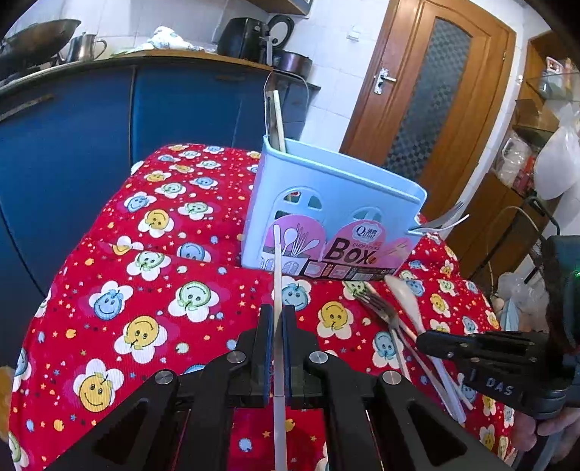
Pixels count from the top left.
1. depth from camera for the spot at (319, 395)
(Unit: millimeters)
64 millimetres
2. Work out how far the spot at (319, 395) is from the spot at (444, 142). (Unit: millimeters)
1571 millimetres
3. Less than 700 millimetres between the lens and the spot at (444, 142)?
No
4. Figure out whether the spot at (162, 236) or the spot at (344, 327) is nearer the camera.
The spot at (344, 327)
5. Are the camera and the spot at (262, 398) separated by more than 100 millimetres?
No
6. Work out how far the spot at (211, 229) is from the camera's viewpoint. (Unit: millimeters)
249 millimetres
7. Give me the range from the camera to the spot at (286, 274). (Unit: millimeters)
221 millimetres
